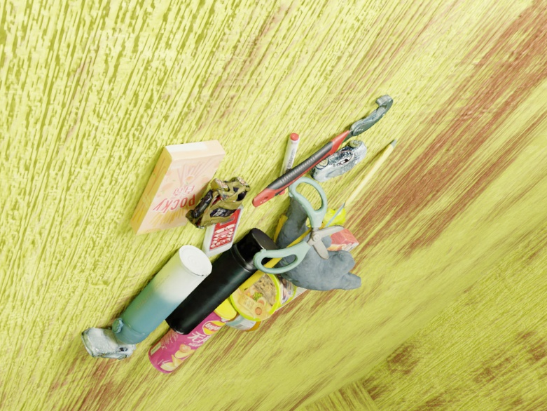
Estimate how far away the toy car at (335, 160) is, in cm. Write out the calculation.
Opposite edges: (314, 179), (364, 143)
True size across the view ≈ 10.2 cm
Apparent size = sqrt((364 - 314)^2 + (179 - 143)^2) = 62 px
Focal length ≈ 640 px
Depth = focal length * true size / apparent size = 640 * 10.2 / 62 = 105.3 cm
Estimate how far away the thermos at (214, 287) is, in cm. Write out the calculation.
Opposite edges: (169, 327), (267, 235)
True size across the view ≈ 24.6 cm
Apparent size = sqrt((267 - 169)^2 + (327 - 235)^2) = 134 px
Depth = focal length * true size / apparent size = 640 * 24.6 / 134 = 117.5 cm
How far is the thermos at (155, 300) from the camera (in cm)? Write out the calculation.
Opposite edges: (203, 252), (118, 341)
True size across the view ≈ 20.8 cm
Apparent size = sqrt((203 - 118)^2 + (341 - 252)^2) = 123 px
Depth = focal length * true size / apparent size = 640 * 20.8 / 123 = 108.2 cm
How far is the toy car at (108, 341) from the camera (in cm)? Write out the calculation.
Opposite edges: (81, 340), (135, 345)
True size across the view ≈ 9.7 cm
Apparent size = sqrt((135 - 81)^2 + (345 - 340)^2) = 54 px
Depth = focal length * true size / apparent size = 640 * 9.7 / 54 = 115.0 cm
